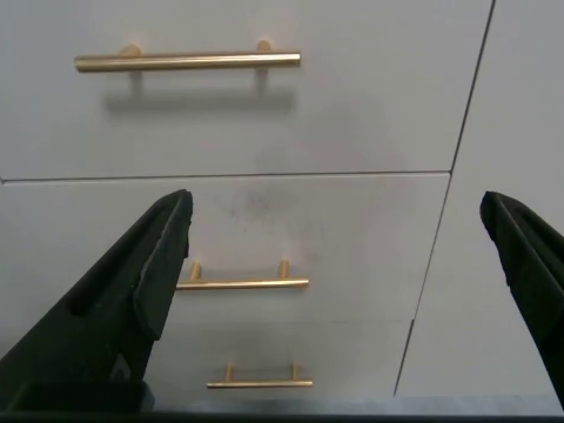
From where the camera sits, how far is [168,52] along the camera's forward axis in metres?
0.270

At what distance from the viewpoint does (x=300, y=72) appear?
278 mm

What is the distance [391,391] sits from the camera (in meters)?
0.677

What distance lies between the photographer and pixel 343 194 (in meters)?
0.355

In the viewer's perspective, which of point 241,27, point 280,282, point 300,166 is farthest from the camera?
point 280,282

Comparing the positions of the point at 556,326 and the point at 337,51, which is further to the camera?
the point at 337,51

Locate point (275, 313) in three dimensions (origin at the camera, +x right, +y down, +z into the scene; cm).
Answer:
(-0.8, 12.8, 49.0)

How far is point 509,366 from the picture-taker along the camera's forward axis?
61.0 centimetres

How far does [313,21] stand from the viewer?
0.834 ft

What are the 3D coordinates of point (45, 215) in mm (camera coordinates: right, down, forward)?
(-222, 4, 378)

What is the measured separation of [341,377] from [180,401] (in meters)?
0.304

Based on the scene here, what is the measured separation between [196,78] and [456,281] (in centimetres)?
36.3

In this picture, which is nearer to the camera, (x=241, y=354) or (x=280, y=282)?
(x=280, y=282)

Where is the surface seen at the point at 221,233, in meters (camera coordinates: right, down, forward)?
(-0.060, 0.022, 0.391)

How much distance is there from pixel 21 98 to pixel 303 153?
0.701 ft

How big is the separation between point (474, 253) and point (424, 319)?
0.452 feet

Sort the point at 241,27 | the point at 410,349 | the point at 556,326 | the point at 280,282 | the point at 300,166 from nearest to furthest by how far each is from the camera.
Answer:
the point at 556,326
the point at 241,27
the point at 300,166
the point at 280,282
the point at 410,349

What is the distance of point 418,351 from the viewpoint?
1.872 ft

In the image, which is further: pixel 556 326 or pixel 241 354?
pixel 241 354

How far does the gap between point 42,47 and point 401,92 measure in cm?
25.3

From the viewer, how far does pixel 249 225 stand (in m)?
0.383

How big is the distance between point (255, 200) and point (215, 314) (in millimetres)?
203

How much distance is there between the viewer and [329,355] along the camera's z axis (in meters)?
0.573
